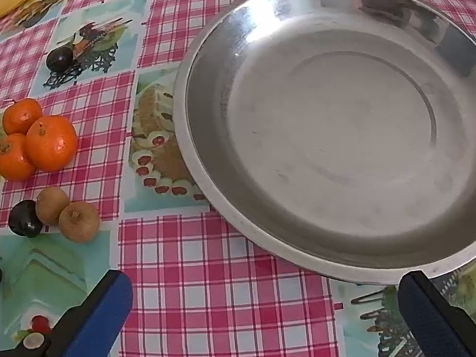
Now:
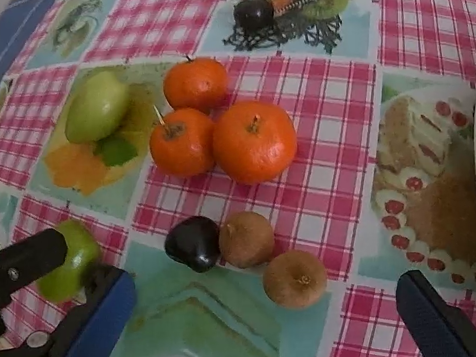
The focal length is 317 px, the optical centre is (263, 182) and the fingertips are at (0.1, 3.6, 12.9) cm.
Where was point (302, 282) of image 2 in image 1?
[74, 216]
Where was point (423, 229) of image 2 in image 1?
[166, 169]
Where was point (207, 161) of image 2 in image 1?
[28, 165]
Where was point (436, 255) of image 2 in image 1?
[178, 184]
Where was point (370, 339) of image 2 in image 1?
[141, 257]
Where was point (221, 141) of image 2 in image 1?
[29, 146]
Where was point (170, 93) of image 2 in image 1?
[5, 126]
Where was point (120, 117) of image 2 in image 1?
out of view
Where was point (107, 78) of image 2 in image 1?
out of view
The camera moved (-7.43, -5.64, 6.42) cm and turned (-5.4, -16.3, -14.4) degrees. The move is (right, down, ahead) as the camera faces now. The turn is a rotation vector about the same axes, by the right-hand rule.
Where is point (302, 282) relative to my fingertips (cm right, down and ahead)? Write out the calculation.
Same point in image 1: (74, 216)
Lens distortion: large, but it mostly cancels out here
Corrected for the turn = (74, 216) rotated by (5.4, 16.3, 14.4) degrees = (182, 152)
Shift in y = 152 - 282 = -130 px
Pixels from centre = 152 - 182 = -30 px
Depth = (focal length * move down - pixels from centre * move ahead) / shift = (317 * (-5.64) - (-30) * 6.42) / (-130) = (-1787.88 - (-192.6)) / (-130) = -1595.28 / (-130) = 12.3 cm
Right of the camera = (x - centre x) * depth / focal length = (302 - 263) * 12.3 / 317 = 1.5 cm
Down from the camera = (y - centre y) * depth / focal length = (282 - 182) * 12.3 / 317 = 3.9 cm
From the fingertips = (right, down, depth) - fingertips = (1.5, 3.9, 12.3) - (0.1, 3.6, 12.9) = (1.4, 0.3, -0.6) cm
Between the fingers? yes
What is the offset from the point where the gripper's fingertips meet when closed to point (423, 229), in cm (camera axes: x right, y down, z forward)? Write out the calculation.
Same point in image 1: (166, 169)
Lens distortion: too large to triangulate
Estimated depth ~ 13.4 cm
Right of the camera ~ 7.5 cm
Down from the camera ~ 2.2 cm
From the fingertips = (right, down, depth) - fingertips = (7.5, 2.2, 13.4) - (0.1, 3.6, 12.9) = (7.4, -1.4, 0.5) cm
Between the fingers? no
